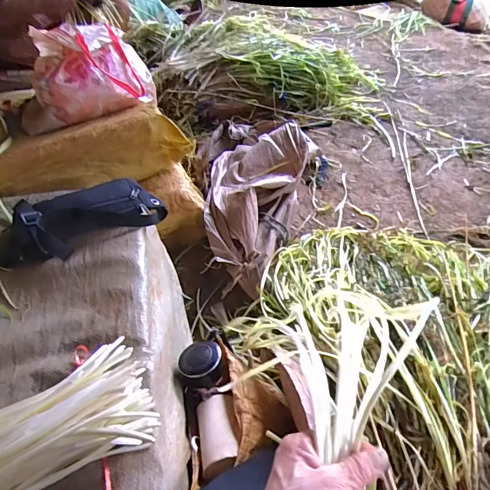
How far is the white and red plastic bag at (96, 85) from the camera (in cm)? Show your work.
Edge pixels: (31, 82), (154, 82)
True size: about 26.3 cm
Size in pixels = 154 - 31 = 123 px
Focal length: about 390 px
Distance = focal length * true size / size in pixels = 390 * 26.3 / 123 = 83.4 cm
